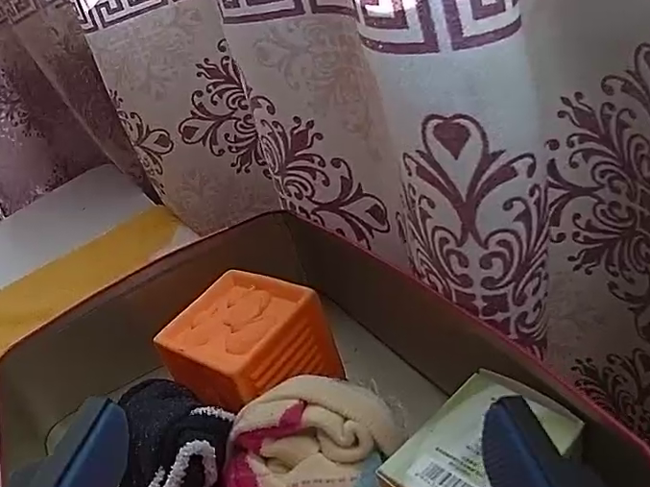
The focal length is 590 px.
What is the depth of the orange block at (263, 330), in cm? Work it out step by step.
True size ≈ 7.1 cm
Opposite edges: (163, 362), (323, 312)
Apparent size = √((323 − 163)² + (362 − 312)²) = 168 px
Distance from the camera = focal length × true size ÷ apparent size = 590 × 7.1 ÷ 168 = 24.9 cm
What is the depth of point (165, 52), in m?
0.40
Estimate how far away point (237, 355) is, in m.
0.22
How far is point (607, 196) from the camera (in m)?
0.24
